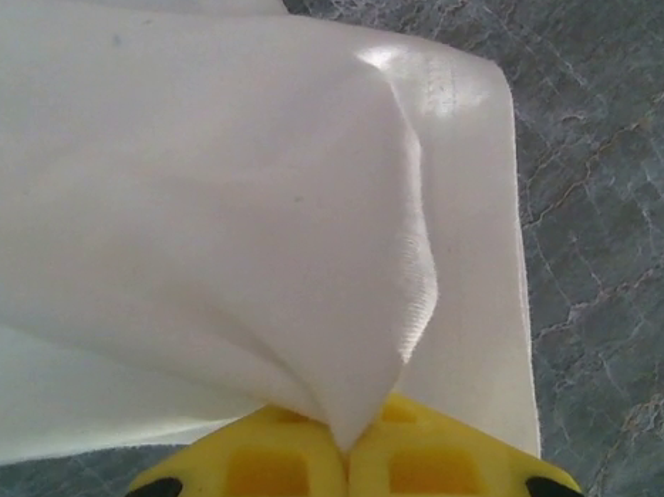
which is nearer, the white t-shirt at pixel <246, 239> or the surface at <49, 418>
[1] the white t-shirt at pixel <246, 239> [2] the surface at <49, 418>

[1] the white t-shirt at pixel <246, 239>

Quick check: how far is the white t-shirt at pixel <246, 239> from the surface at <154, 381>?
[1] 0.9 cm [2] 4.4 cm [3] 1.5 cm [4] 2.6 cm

[2] 4.4 cm

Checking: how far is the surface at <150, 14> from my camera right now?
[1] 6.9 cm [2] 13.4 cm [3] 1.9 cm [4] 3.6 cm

[2] 13.4 cm

